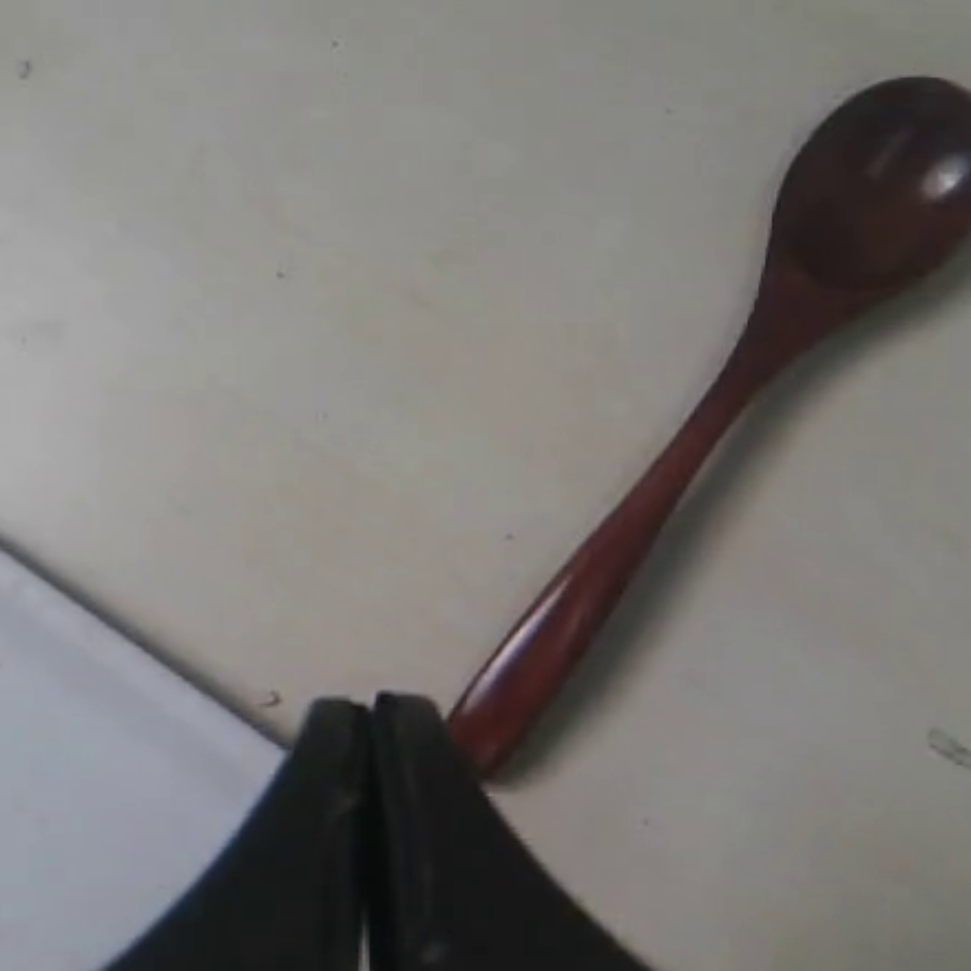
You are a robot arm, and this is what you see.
Quick one: gripper-relative move to the spoon located at (713,419), all three components?
It's 7.2 centimeters right, 0.5 centimeters up and 11.7 centimeters forward.

